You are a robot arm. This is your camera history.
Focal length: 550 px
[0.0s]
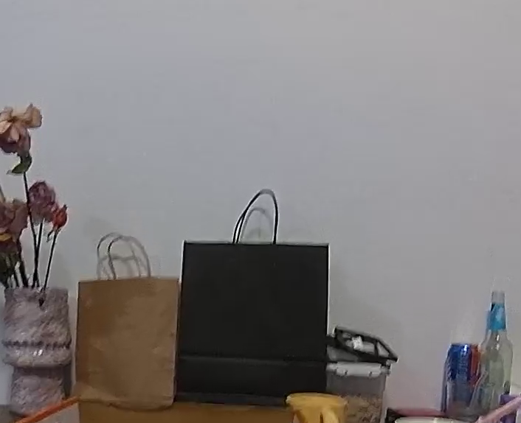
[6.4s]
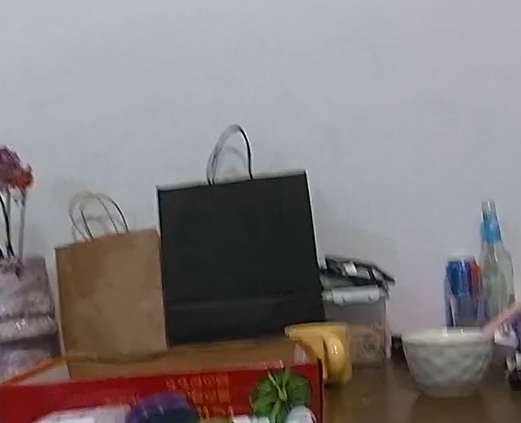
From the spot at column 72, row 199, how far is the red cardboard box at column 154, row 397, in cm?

65.1

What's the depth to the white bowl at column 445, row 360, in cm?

59.2

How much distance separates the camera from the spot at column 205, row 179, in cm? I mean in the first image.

107.1

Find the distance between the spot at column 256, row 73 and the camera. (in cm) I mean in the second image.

104.1

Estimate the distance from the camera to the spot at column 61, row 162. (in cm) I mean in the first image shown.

109.4

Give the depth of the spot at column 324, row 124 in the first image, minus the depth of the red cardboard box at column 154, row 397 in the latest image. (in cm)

62.7

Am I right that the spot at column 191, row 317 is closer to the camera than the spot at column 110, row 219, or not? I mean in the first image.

yes

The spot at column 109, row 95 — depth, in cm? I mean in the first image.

111.5

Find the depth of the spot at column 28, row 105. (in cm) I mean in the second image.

104.6

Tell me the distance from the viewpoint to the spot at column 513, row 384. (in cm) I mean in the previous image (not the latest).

97.8

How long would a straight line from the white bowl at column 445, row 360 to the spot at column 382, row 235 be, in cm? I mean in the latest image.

42.2

